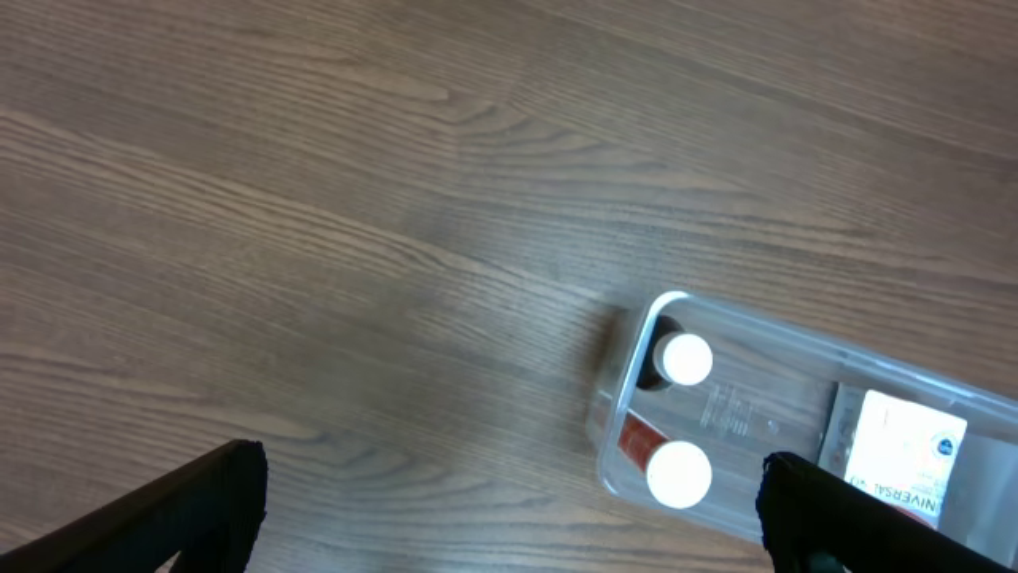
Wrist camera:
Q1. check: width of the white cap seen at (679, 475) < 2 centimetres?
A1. nope

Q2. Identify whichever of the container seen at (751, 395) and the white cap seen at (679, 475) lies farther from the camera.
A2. the container

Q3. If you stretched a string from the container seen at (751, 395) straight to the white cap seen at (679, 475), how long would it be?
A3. 18.5 centimetres

